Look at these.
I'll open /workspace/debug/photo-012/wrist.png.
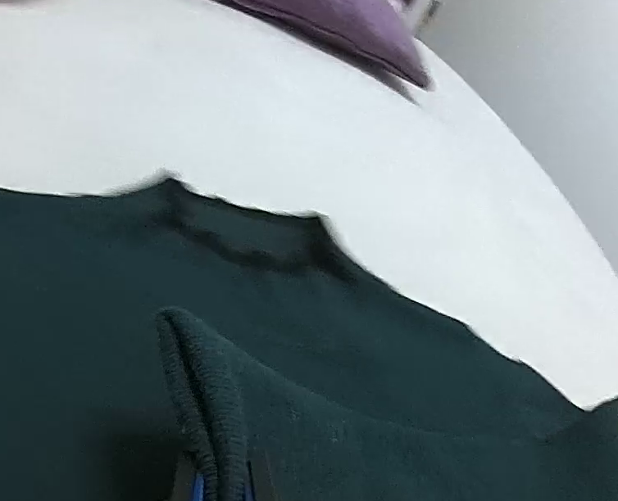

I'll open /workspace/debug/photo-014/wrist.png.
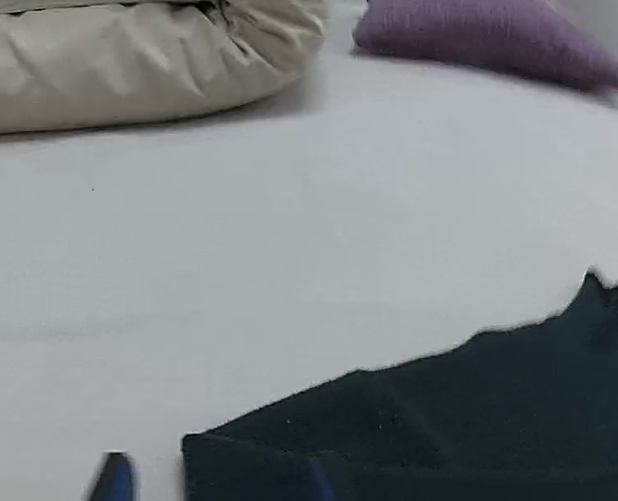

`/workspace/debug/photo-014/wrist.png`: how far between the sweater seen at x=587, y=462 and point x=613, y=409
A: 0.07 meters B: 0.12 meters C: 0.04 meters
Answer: C
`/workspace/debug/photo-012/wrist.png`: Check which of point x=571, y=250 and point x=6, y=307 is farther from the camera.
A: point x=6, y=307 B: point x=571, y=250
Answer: B
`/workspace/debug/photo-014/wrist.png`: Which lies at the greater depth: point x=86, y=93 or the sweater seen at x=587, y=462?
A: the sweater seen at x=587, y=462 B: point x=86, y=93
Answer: B
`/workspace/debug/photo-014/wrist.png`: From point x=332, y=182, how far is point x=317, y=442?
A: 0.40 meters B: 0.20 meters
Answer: B
